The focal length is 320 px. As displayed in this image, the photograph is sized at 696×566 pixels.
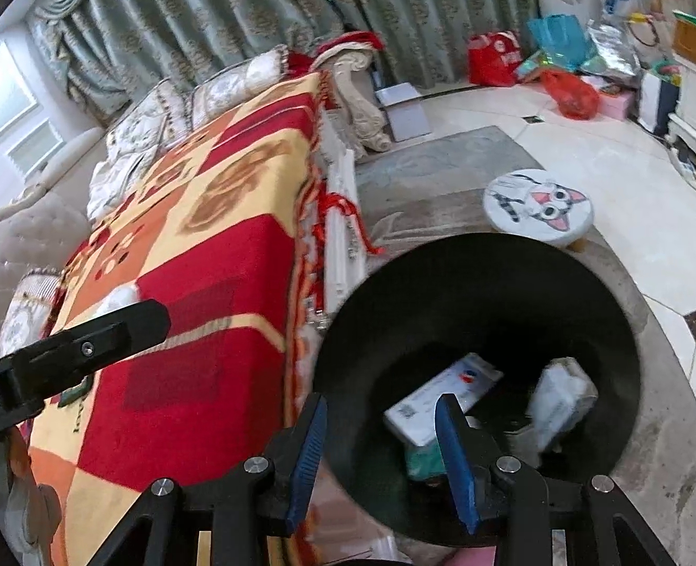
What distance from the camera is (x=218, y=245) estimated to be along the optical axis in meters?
0.33

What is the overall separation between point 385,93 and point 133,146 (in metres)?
1.48

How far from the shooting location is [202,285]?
0.958 ft

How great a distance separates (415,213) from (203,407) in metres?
0.91

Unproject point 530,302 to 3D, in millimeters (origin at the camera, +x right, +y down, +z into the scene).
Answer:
(142, 12, 223)

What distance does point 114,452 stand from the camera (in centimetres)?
20.7

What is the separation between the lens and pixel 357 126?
1.24m

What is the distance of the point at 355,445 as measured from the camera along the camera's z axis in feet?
0.70

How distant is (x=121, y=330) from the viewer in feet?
0.33

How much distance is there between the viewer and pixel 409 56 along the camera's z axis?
1.63 meters

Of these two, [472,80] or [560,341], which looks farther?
[472,80]

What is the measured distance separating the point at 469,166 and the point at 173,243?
101.7 centimetres

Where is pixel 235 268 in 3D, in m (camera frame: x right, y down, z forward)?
(-0.103, -0.015, 0.285)

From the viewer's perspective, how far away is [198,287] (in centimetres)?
29.3

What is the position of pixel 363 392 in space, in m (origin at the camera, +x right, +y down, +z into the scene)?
(0.011, 0.087, 0.247)

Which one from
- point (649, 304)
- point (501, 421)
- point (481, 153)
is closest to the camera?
point (501, 421)

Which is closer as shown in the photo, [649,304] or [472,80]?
[649,304]

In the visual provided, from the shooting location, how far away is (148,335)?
113 millimetres

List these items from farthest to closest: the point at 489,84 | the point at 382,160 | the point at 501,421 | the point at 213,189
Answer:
the point at 489,84
the point at 382,160
the point at 213,189
the point at 501,421

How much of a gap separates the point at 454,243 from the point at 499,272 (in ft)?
0.14

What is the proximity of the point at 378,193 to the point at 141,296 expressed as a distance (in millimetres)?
928

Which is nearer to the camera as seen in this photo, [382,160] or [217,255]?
[217,255]

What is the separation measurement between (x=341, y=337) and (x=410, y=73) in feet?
6.83
